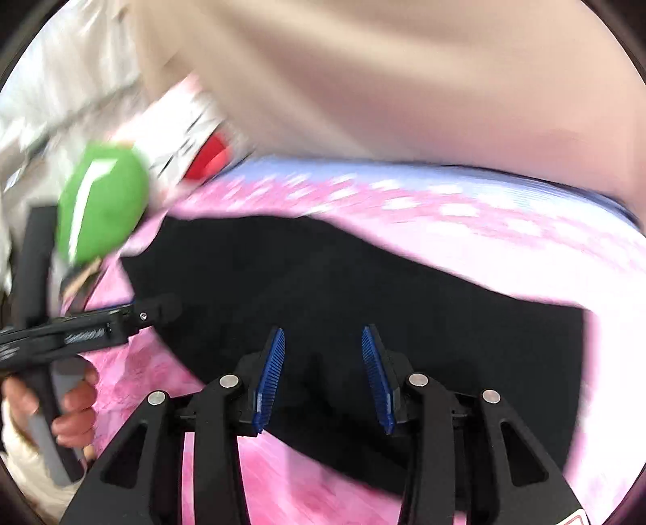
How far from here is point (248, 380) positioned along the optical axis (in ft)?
0.257

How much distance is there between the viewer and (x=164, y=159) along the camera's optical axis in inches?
20.77

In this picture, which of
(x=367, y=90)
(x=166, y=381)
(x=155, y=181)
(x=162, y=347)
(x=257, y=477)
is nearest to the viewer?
(x=257, y=477)

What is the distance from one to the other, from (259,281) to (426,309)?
6.73 inches

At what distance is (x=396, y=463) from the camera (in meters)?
0.116

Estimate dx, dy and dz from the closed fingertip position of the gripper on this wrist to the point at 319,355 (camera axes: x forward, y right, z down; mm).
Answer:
(59, -5, 29)

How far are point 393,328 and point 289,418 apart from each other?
10.6 centimetres

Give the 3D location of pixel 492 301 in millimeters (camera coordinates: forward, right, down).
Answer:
(186, 151, 26)

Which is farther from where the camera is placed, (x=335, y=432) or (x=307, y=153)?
(x=307, y=153)

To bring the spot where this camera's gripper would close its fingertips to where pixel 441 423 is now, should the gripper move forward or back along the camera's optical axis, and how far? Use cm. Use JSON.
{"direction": "back", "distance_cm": 7.6}

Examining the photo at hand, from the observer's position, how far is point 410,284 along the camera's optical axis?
22.2 cm

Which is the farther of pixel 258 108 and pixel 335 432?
pixel 258 108

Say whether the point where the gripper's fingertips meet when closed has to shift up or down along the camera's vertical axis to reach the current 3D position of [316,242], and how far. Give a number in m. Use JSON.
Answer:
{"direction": "up", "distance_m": 0.070}

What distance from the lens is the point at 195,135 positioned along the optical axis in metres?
0.548

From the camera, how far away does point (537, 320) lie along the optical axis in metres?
0.157

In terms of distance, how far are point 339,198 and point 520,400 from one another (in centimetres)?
36.0

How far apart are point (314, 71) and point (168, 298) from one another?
409mm

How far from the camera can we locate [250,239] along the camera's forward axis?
0.310 m

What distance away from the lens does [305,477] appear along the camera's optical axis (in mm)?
123

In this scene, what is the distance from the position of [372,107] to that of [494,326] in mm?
369

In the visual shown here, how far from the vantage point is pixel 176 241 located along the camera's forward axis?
342 millimetres

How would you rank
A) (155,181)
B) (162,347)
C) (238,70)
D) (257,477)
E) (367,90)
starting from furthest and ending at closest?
(155,181) → (238,70) → (367,90) → (162,347) → (257,477)

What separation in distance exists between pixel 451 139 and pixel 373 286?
29.7 centimetres

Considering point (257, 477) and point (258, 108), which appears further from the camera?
point (258, 108)

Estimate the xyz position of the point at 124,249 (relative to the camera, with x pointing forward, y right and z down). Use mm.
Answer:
(447, -468, -53)

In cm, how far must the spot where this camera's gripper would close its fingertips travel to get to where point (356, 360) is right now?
6.2

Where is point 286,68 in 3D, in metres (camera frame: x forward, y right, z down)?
(0.347, -0.071, -0.380)
